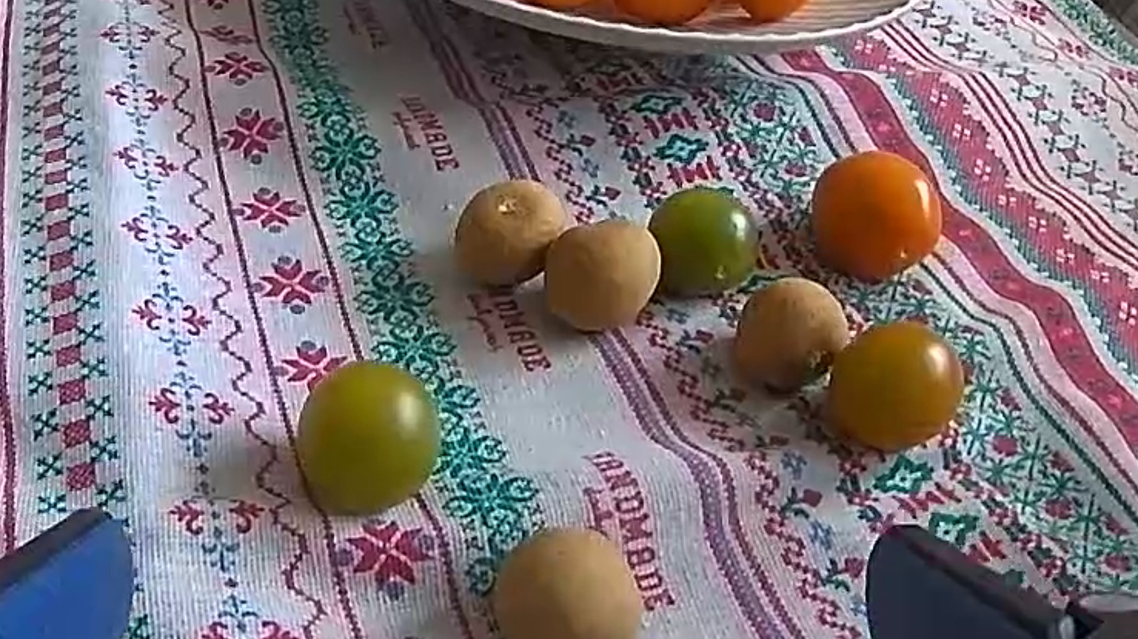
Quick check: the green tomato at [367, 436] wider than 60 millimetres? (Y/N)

N

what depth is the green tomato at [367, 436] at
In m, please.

0.215 metres

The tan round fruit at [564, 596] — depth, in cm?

19.5 centimetres

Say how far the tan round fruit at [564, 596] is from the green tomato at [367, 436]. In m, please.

0.048 metres

